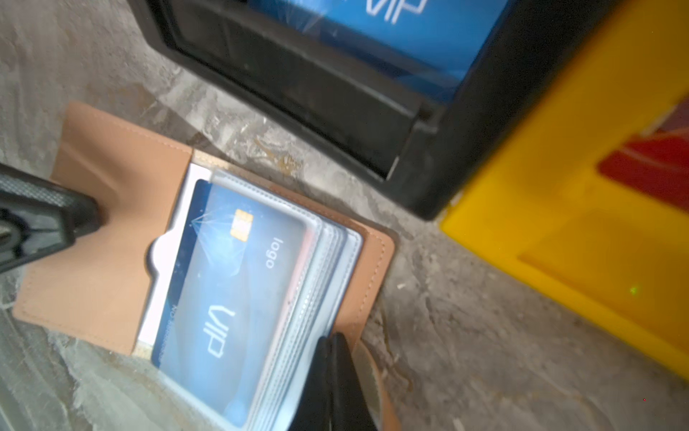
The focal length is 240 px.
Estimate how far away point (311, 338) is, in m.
0.094
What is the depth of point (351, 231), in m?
0.092
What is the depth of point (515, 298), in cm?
8.3
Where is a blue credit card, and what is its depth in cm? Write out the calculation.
Position in the image: (242, 240)
Edges: (190, 392), (257, 201)
Apparent size = √((257 − 190)² + (392 − 201)²) = 202 px
True size ≈ 8.6 cm
Depth = focal length × true size ÷ apparent size = 240 × 8.6 ÷ 202 = 10.2 cm
